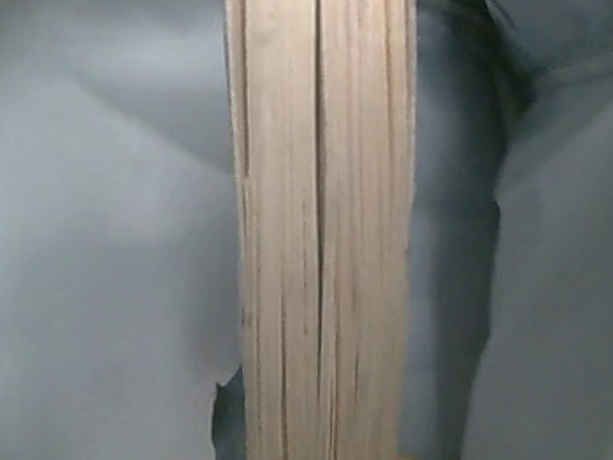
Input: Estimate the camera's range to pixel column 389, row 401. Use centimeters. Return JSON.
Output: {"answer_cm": 5.1}
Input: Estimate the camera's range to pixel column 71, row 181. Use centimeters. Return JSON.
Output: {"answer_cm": 24.2}
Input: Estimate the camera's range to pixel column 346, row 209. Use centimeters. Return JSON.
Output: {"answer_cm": 5.0}
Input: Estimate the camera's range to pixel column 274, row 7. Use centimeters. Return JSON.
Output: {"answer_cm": 4.8}
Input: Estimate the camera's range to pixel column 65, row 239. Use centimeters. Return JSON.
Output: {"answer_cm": 23.8}
